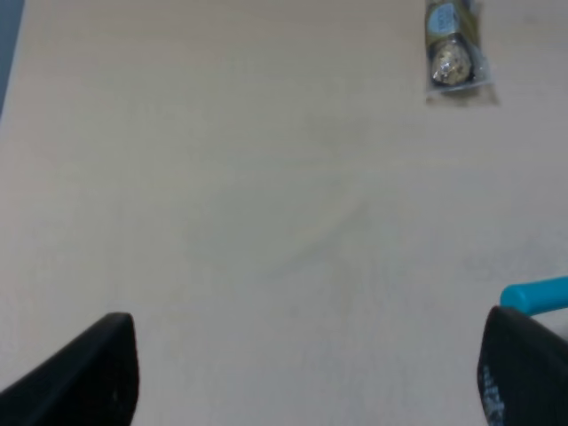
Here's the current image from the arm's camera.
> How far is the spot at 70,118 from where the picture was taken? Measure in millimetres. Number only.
454
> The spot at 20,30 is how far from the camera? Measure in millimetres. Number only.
508
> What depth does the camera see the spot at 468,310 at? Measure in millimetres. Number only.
364
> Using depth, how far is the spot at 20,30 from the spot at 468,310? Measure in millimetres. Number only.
460
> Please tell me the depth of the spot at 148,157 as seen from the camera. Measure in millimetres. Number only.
433
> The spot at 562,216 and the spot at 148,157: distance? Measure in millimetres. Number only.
317
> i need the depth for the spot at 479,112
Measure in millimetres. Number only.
450
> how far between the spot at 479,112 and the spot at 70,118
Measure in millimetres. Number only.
340
